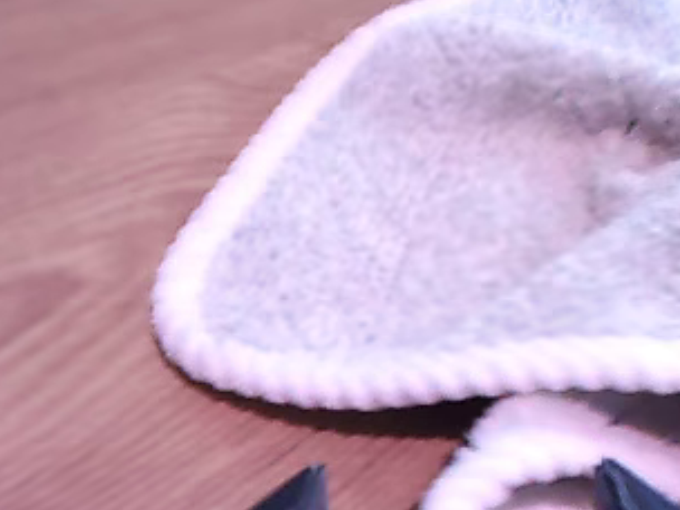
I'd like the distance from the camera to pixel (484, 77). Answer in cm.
About 25.0 cm.
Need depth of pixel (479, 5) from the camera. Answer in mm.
263 mm.
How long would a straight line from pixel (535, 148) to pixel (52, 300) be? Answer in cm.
They're about 11.6 cm apart.
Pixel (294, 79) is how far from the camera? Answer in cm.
Around 27.5 cm.
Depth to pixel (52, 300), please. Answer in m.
Depth: 0.214 m.
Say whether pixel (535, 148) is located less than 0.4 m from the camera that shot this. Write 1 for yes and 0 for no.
1
